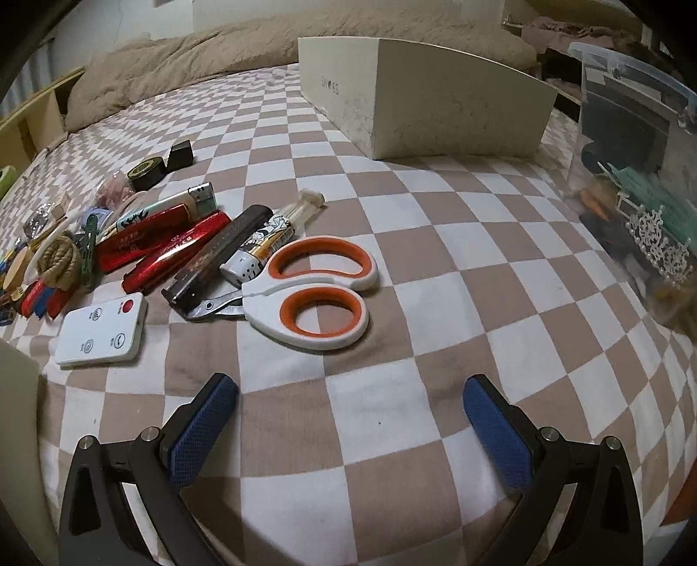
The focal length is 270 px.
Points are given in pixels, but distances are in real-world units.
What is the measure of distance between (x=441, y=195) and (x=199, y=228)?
0.559 ft

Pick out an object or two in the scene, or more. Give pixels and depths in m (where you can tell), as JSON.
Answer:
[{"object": "white remote", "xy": [102, 337]}, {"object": "large cream box", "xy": [427, 112], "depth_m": 0.190}, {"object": "clear plastic bin", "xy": [640, 174]}]

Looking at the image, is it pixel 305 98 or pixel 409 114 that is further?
pixel 305 98

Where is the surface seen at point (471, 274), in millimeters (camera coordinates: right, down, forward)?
(66, -13, 137)

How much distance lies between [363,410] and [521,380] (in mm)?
72

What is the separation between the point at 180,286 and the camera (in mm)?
117

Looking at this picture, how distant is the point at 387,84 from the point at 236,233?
0.535 ft

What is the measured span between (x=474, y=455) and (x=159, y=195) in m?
0.276

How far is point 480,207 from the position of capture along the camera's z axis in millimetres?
179

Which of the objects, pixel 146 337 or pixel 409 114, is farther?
pixel 409 114

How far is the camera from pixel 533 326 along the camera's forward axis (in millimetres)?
117

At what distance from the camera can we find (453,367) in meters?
0.105

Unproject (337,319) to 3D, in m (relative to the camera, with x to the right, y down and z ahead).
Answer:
(-0.006, 0.009, 0.119)

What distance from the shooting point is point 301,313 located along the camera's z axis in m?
0.120

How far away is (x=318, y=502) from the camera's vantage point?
7.1cm

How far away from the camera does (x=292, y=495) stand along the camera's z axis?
0.072m

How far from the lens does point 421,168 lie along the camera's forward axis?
0.209 meters

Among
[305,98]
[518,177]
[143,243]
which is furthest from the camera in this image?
[305,98]
